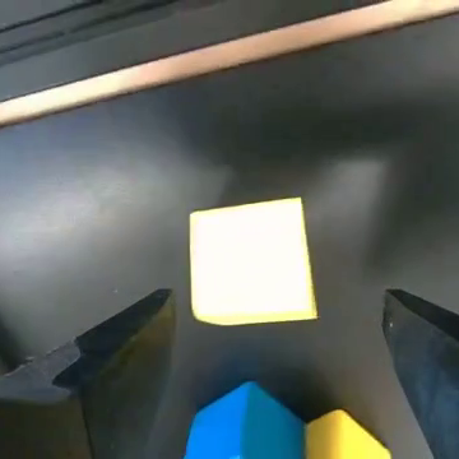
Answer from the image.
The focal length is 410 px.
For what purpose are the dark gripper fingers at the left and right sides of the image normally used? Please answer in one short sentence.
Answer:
They are normally used for grasping and holding objects.
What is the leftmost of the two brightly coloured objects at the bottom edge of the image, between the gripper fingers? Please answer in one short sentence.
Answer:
It is a blue block.
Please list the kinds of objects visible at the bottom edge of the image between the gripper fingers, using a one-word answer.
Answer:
Blocks
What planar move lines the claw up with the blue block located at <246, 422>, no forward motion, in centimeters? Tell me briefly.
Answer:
Shift it 0.9cm left and 4.4cm down.
